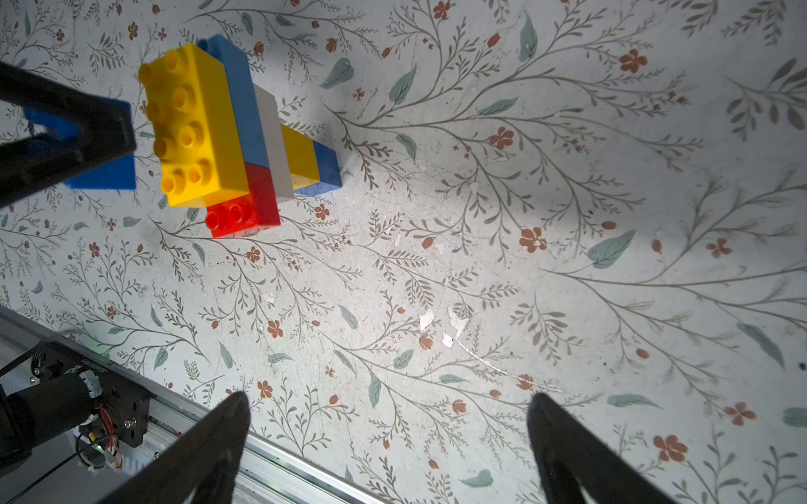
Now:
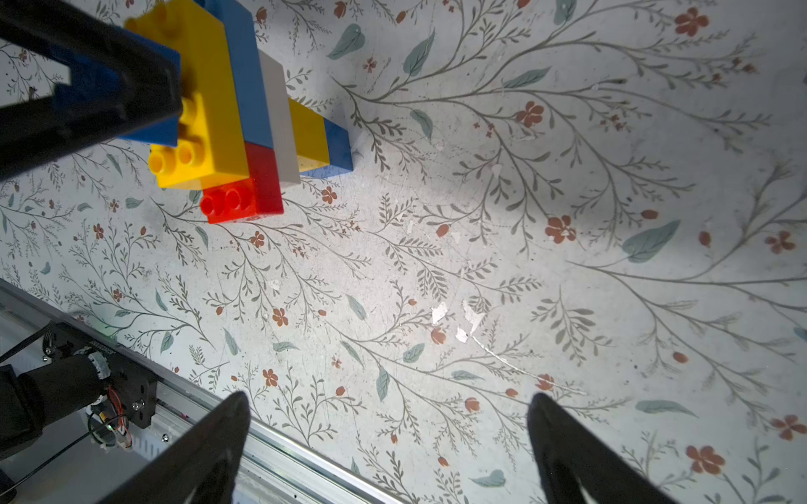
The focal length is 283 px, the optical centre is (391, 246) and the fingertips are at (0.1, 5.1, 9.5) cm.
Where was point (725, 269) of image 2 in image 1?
[675, 273]
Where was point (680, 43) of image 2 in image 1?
[625, 78]
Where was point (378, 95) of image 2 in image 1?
[366, 121]
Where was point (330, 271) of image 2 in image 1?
[324, 283]
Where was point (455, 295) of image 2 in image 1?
[441, 302]
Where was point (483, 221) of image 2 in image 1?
[464, 233]
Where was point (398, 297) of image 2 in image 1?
[387, 306]
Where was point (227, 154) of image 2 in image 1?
[230, 173]
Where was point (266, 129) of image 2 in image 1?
[263, 152]
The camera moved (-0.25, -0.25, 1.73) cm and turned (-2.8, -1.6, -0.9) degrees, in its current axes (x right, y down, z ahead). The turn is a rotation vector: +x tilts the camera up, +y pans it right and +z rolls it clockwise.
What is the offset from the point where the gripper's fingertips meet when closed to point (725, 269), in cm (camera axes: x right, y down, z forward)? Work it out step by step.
Same point in image 1: (675, 273)
Lens distortion: small
Corrected for the turn = (675, 273) rotated by (2.8, 1.6, 0.9) degrees = (690, 264)
Disparity in x = 690 − 725 = -35 px
Pixels from centre = 690 − 391 = 299 px
Depth = (focal length × move right − pixels from centre × move ahead) ÷ disparity = (283 × (-0.25) − 299 × 1.73) ÷ (-35) = (-70.75 − 517.27) ÷ (-35) = -588.02 ÷ (-35) = 16.8 cm
Right of the camera = (x − centre x) × depth ÷ focal length = (725 − 391) × 16.8 ÷ 283 = 19.8 cm
Down from the camera = (y − centre y) × depth ÷ focal length = (269 − 246) × 16.8 ÷ 283 = 1.4 cm
From the fingertips = (right, down, depth) − fingertips = (19.8, 1.4, 16.8) − (0.1, 5.1, 9.5) = (19.7, -3.7, 7.3) cm
If I closed now, would that point be between the fingertips? no
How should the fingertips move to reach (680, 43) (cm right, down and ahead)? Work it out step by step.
Same point in image 1: (625, 78)
Lens distortion: small
Corrected for the turn = (625, 78) rotated by (2.8, 1.6, 0.9) degrees = (649, 58)
Disparity in x = 649 − 680 = -31 px
Pixels from centre = 649 − 391 = 258 px
Depth = (focal length × move right − pixels from centre × move ahead) ÷ disparity = (283 × (-0.25) − 258 × 1.73) ÷ (-31) = (-70.75 − 446.34) ÷ (-31) = -517.09 ÷ (-31) = 16.7 cm
Right of the camera ≈ 17.2 cm
Down from the camera ≈ -11.2 cm
From the fingertips = (right, down, depth) − fingertips = (17.2, -11.2, 16.7) − (0.1, 5.1, 9.5) = (17.1, -16.3, 7.2) cm
If I closed now, would that point be between the fingertips? no
